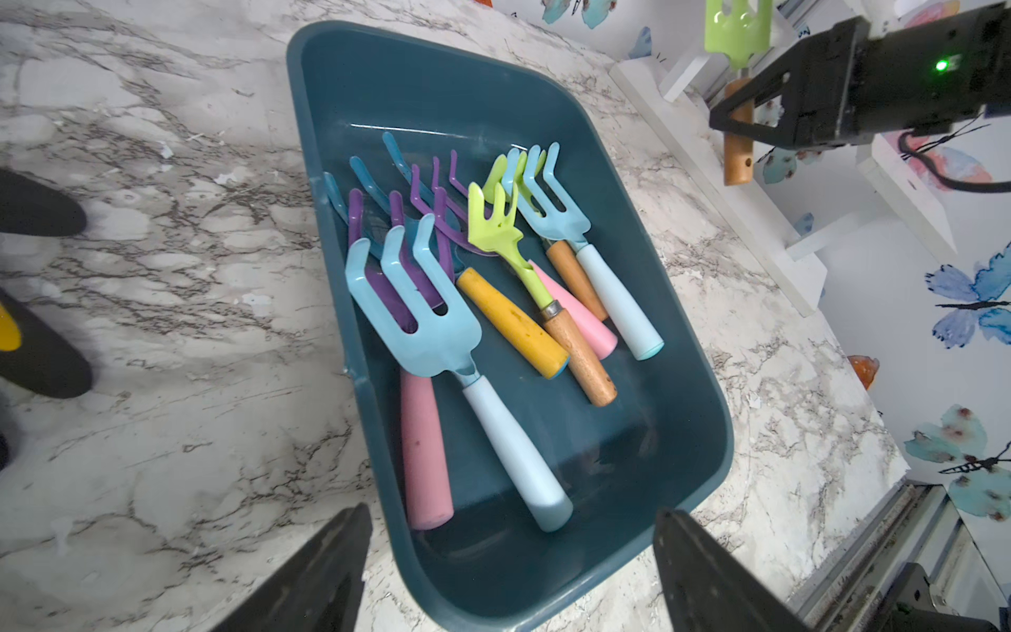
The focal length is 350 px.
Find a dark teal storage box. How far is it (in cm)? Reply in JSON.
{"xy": [637, 455], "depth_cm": 28.8}
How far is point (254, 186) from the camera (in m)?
0.242
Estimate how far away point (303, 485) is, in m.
0.192
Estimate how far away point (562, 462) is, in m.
0.264
